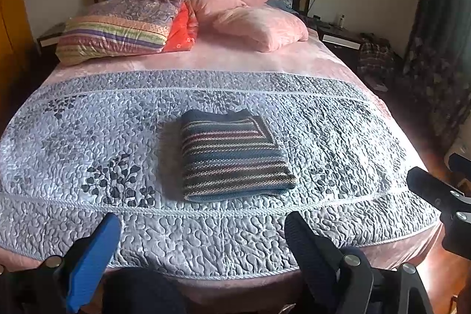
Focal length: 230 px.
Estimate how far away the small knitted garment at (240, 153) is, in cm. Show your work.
Real size ≈ 23.9 cm
Edges: (182, 156), (281, 152)
Apparent size = √((281 − 182)² + (156 − 152)²) = 99 px
Distance from the camera = focal length × real size / apparent size = 230 × 23.9 / 99 = 55.5 cm
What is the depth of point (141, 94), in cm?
77.5
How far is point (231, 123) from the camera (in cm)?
59.9
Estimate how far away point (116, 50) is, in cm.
89.5
